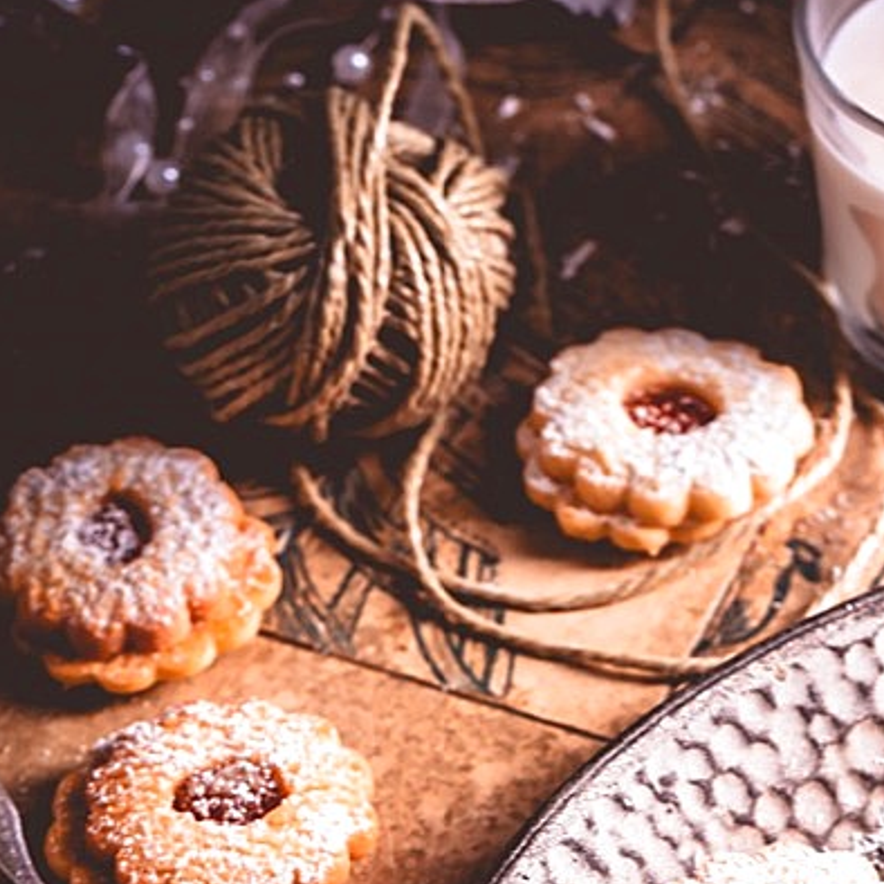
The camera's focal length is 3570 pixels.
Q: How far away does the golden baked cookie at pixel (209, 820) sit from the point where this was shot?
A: about 65.5 cm
